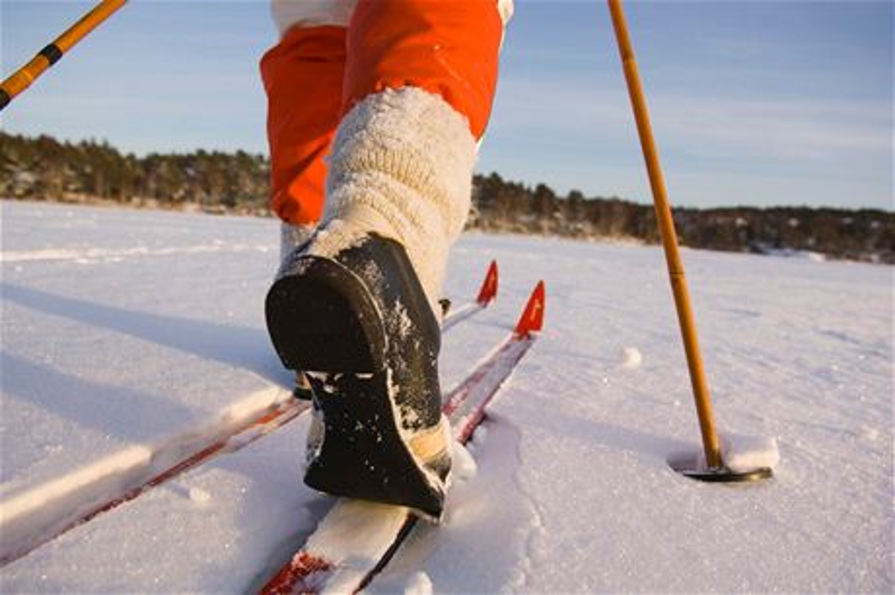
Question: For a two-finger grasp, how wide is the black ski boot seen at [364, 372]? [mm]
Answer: roughly 107 mm

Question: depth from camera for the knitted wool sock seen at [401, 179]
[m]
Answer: It's 0.729 m away.

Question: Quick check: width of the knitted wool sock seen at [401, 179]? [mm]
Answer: 123 mm wide.

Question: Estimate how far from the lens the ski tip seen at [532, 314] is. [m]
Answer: 1.972 m.

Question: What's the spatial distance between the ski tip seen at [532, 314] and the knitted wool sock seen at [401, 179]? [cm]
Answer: Straight line: 127.2 cm.

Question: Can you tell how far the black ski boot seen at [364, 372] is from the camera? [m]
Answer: Close to 0.666 m.

